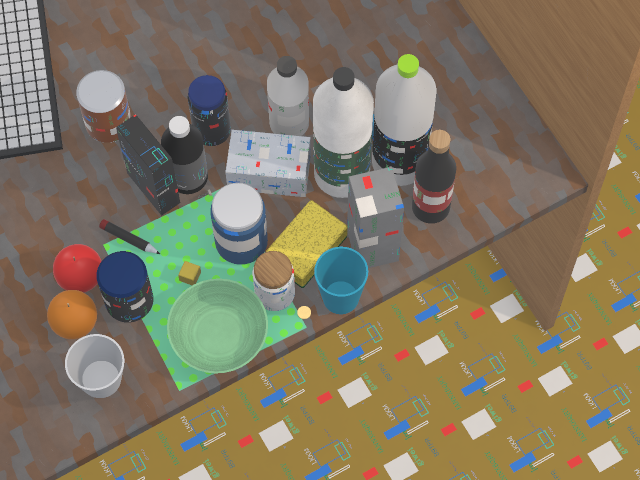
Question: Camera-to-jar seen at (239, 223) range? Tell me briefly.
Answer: 2.50 m.

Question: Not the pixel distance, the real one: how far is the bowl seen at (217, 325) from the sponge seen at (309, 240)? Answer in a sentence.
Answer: I'd say 0.19 m.

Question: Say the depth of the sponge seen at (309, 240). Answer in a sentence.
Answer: The camera is 2.60 m from the sponge seen at (309, 240).

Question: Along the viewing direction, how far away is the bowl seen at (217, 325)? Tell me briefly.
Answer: Depth: 2.58 m.

